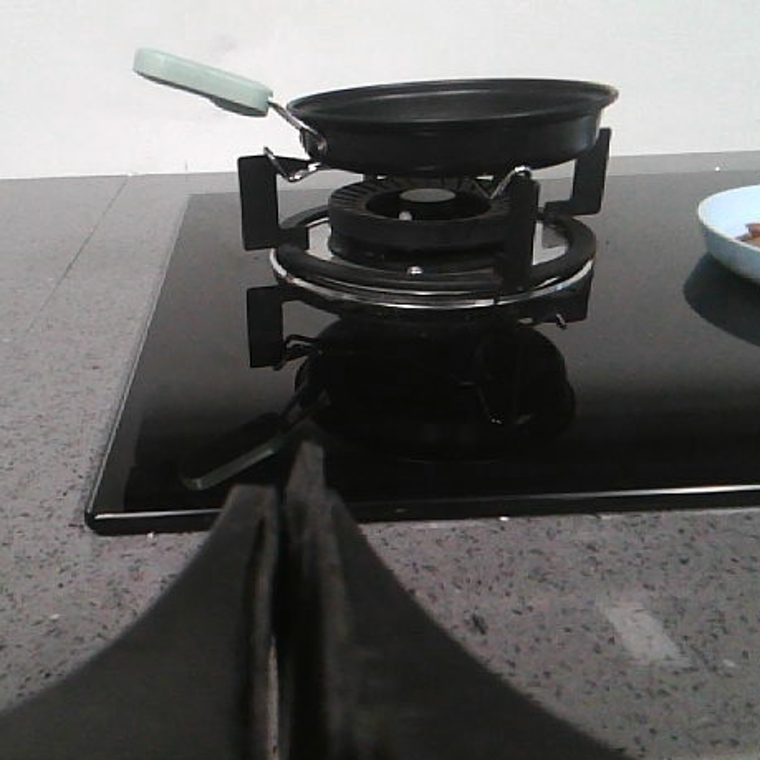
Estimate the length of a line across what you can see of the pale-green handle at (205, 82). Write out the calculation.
Physical size: about 6.4 cm
Opposite edges: (134, 59), (269, 104)
Size in pixels = sqrt((269 - 134)^2 + (104 - 59)^2) = 142 px
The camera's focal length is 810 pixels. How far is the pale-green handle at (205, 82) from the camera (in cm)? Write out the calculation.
Depth = focal length * physical size / size in pixels = 810 * 6.4 / 142 = 36.5 cm
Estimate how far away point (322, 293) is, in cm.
40.3
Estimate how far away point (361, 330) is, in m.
0.369
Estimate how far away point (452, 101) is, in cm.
49.0
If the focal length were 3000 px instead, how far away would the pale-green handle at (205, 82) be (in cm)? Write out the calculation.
Depth = focal length * physical size / size in pixels = 3000 * 6.4 / 142 = 135.2 cm
